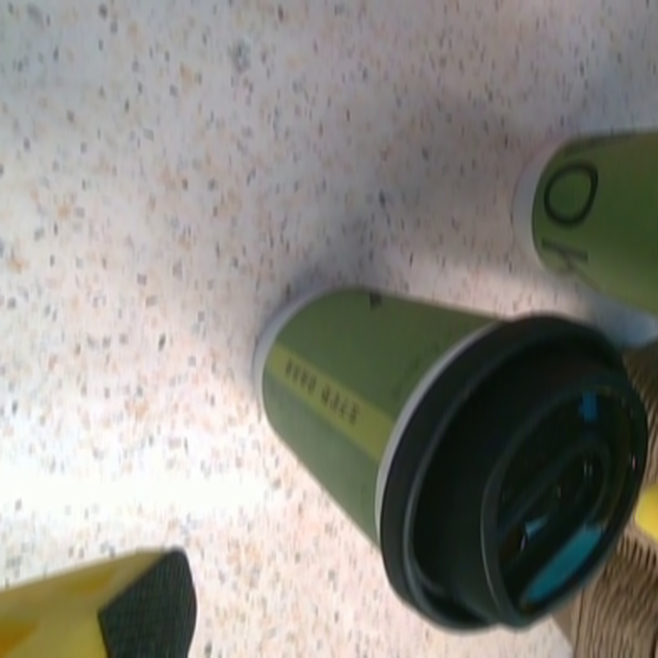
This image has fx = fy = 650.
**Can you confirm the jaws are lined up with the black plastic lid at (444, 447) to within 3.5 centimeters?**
Yes.

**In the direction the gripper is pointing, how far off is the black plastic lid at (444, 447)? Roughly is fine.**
5 centimeters.

